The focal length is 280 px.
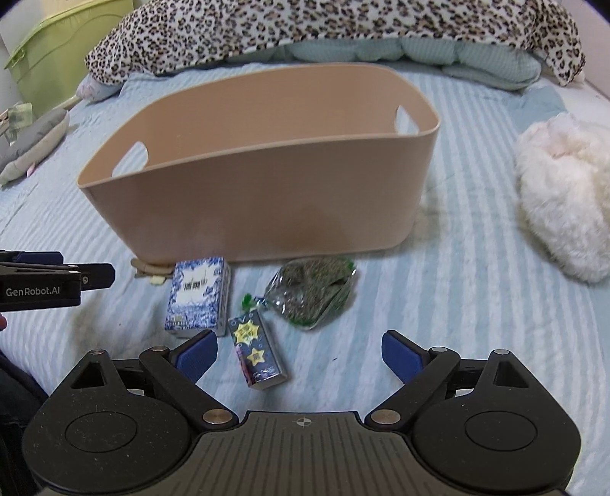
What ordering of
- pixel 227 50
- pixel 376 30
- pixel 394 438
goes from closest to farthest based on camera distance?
pixel 394 438 → pixel 376 30 → pixel 227 50

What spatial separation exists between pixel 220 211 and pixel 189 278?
2.67 inches

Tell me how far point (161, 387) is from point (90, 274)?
0.456ft

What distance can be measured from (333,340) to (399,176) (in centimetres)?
12.4

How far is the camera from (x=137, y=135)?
263 millimetres

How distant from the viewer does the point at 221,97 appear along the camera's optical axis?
291mm

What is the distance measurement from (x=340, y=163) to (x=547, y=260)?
24.5 cm

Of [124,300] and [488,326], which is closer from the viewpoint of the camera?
[488,326]

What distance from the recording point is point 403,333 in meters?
0.202

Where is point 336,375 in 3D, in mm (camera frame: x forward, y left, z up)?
(190, -22, -76)

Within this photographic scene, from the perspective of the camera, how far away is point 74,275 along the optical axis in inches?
4.94

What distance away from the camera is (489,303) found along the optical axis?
0.203 m

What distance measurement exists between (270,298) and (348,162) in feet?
0.371

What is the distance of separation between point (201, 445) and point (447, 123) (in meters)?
0.491

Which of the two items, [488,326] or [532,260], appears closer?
[488,326]

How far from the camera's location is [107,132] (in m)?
0.487

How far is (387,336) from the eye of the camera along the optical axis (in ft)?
0.431

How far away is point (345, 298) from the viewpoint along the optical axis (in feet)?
0.694

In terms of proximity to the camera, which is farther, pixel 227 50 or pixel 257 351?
pixel 227 50

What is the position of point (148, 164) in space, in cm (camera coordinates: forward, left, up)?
(28.6, 18.7, 12.3)

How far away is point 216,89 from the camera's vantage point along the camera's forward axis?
282mm

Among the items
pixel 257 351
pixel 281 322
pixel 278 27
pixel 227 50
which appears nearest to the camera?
pixel 257 351

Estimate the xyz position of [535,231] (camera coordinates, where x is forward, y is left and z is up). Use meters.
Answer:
(0.208, -0.224, 0.035)
